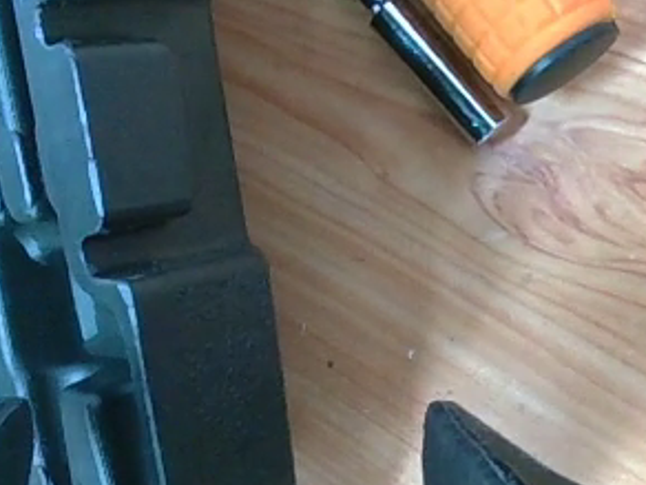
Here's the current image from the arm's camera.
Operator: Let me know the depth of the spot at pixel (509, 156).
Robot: ~18.1 centimetres
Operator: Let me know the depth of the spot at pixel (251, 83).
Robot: ~20.2 centimetres
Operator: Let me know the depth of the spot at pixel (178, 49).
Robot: ~13.0 centimetres
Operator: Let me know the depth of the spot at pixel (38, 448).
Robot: ~17.0 centimetres
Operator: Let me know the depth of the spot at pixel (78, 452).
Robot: ~15.6 centimetres
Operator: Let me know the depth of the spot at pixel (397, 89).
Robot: ~18.8 centimetres
